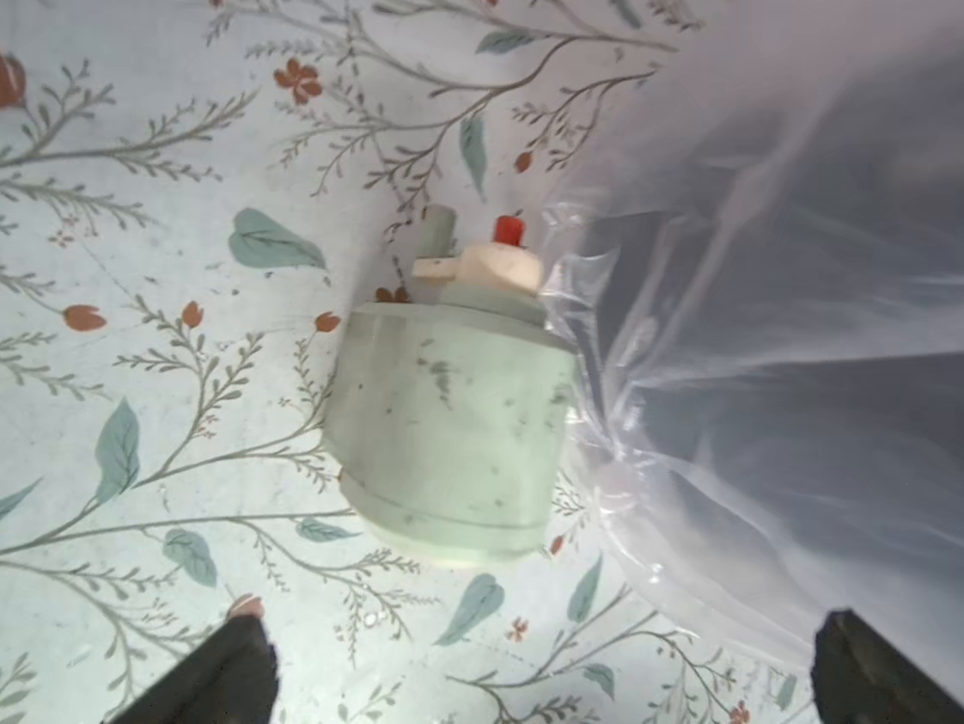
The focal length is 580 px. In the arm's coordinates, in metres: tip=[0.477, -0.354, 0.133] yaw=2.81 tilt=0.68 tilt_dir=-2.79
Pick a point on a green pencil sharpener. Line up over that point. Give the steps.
Green pencil sharpener: at (451, 423)
Where the gripper would land: (444, 527)
Offset right in the picture ~ 0.004 m
Offset up in the picture ~ 0.022 m
Picture right, in the arm's axes = (cos(yaw), sin(yaw)) = (cos(2.81), sin(2.81)) = (-0.946, 0.326)
Picture up, in the arm's axes = (-sin(yaw), cos(yaw)) = (-0.326, -0.946)
Move = offset right * picture right + offset up * picture up = 0.004 * (-0.946, 0.326) + 0.022 * (-0.326, -0.946) = (-0.011, -0.020) m
Goal = tip + move = (0.477, -0.354) + (-0.011, -0.020) = (0.466, -0.374) m
Length of the move = sqrt((-0.011)**2 + (-0.020)**2) = 0.023 m
Already lined up (within 0.02 m)? 0.023 >= 0.02, so no
